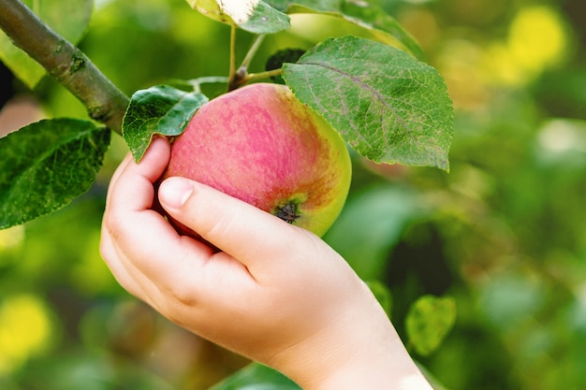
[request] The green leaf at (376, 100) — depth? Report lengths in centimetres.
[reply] 38.5 cm.
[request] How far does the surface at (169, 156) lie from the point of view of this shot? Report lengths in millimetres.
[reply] 411 mm.
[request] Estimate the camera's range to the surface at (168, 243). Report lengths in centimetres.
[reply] 39.8 cm.
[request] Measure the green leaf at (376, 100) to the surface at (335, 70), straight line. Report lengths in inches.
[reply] 0.7 in.
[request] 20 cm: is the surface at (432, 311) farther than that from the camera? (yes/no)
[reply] Yes.
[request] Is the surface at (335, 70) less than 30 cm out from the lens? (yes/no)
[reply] No.
